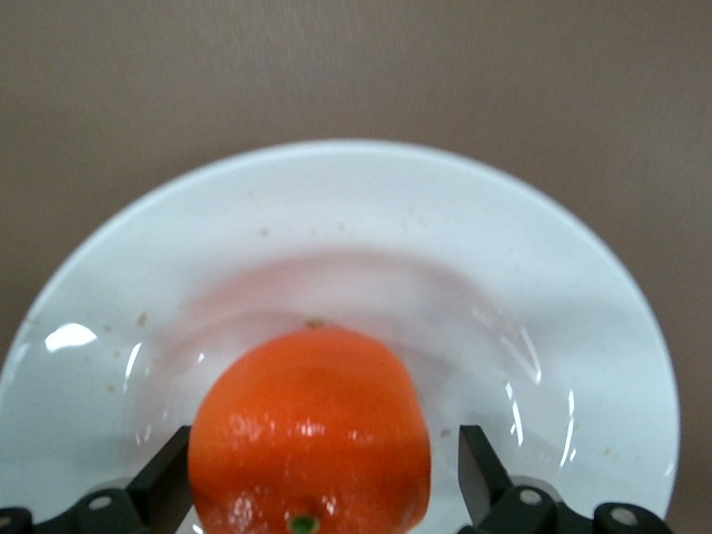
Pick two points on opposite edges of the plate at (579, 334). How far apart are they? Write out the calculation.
Real size ≈ 21.2 cm
Edges: (22, 323), (667, 348)
Size in pixels = sqrt((667 - 22)^2 + (348 - 323)^2) = 645 px
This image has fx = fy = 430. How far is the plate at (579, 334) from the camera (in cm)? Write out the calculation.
Depth = focal length * real size / size in pixels = 430 * 21.2 / 645 = 14.1 cm
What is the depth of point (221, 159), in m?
0.150
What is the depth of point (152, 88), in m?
0.144
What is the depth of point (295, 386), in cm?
11.7
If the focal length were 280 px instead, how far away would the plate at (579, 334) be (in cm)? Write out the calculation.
Depth = focal length * real size / size in pixels = 280 * 21.2 / 645 = 9.2 cm
